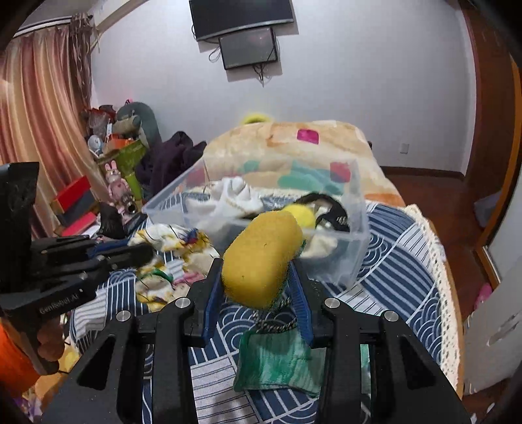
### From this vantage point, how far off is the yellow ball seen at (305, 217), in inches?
8.2 inches.

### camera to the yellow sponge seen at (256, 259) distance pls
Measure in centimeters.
Depth: 10.4 centimeters.

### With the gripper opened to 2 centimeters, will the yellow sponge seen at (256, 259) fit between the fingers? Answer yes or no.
no

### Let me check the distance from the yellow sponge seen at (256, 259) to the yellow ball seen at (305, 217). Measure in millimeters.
My estimate is 118 millimeters.

